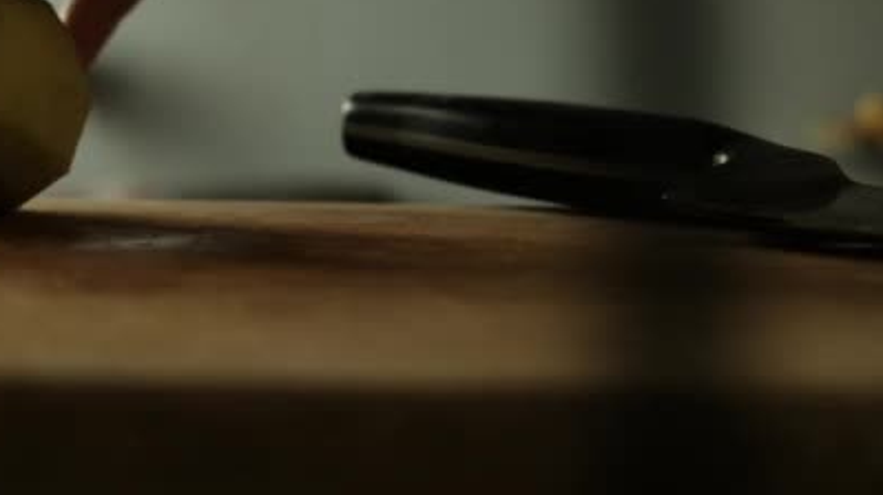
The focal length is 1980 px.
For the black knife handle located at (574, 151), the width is 2.2 cm.
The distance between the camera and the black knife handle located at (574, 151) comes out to 43.5 cm.
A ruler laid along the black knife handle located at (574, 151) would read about 11.0 cm.
